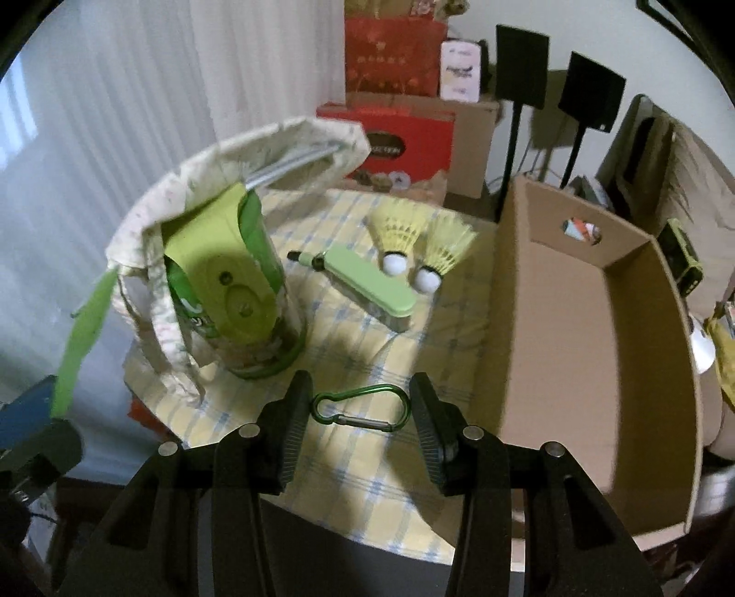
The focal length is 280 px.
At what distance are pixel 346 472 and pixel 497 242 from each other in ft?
1.04

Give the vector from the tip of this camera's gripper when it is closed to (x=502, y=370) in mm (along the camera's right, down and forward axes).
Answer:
(91, 6, 33)

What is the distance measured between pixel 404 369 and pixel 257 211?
0.18 m

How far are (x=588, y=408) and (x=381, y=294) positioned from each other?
24.3cm

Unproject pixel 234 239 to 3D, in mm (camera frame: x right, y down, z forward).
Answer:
(-67, -35, 138)

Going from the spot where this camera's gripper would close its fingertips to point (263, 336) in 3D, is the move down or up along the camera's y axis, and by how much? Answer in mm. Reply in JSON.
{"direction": "up", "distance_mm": 20}

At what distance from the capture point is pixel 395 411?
22.7 centimetres

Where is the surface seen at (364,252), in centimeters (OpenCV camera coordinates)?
(0.5, -6.4, 33.9)

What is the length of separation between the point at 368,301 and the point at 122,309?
21.6 centimetres

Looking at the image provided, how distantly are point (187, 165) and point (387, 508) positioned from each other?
263mm

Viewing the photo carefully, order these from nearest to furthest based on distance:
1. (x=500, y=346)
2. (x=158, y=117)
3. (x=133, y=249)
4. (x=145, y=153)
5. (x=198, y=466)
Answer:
(x=198, y=466)
(x=133, y=249)
(x=500, y=346)
(x=158, y=117)
(x=145, y=153)

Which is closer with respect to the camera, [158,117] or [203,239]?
[203,239]

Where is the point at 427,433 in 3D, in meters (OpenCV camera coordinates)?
(0.023, 0.045, 0.089)

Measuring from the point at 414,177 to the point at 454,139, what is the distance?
147 millimetres

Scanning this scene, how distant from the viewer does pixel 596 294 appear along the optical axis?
0.28 meters

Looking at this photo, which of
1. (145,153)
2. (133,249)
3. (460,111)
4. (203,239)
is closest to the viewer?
(133,249)

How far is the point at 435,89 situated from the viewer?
516mm

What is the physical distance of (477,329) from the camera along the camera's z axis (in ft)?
0.88

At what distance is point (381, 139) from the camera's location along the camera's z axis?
564 millimetres

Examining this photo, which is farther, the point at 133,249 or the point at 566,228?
the point at 566,228

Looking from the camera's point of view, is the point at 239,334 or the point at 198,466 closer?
the point at 198,466

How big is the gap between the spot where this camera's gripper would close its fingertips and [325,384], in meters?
0.12

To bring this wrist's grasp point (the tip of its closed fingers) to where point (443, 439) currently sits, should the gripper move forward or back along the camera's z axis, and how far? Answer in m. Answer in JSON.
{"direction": "back", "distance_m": 0.052}

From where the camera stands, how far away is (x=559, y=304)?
0.28 meters

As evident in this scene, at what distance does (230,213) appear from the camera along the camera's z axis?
0.14 meters

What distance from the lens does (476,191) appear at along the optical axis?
0.68m

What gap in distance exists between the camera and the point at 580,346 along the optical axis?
24.2 centimetres
